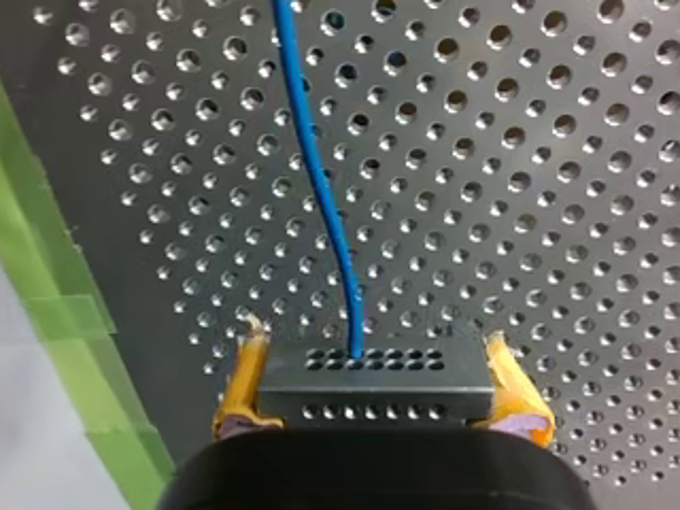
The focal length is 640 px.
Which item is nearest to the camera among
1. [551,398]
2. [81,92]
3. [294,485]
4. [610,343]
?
[294,485]

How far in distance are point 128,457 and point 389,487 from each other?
0.348 metres

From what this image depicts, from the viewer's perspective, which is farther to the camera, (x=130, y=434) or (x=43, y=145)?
(x=130, y=434)

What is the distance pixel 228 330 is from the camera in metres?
0.328

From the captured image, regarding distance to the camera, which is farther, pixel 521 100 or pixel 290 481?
pixel 521 100

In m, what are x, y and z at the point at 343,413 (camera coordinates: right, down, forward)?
(0.001, 0.028, 0.112)

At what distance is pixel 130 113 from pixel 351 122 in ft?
0.305

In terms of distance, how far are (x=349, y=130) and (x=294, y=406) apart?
175 mm

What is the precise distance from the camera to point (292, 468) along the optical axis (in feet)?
0.251

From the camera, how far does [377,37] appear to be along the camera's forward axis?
0.816 feet

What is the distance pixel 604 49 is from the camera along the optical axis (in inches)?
9.51

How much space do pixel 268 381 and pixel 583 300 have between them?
0.728 feet

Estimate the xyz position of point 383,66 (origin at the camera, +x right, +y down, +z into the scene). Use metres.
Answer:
(0.017, -0.074, 0.254)

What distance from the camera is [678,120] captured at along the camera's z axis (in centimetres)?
25.1

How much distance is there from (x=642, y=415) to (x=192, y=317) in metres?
0.237

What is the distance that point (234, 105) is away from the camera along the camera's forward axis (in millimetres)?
268

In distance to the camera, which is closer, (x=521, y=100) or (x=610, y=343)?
(x=521, y=100)

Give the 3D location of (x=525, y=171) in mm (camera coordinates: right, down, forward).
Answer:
(78, -35, 268)

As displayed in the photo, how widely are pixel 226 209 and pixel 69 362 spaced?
13.5 cm

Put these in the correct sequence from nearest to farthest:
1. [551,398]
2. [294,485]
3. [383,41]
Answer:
1. [294,485]
2. [383,41]
3. [551,398]

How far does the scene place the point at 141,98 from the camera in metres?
0.271

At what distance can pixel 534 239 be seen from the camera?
283mm

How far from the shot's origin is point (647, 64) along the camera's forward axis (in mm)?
242
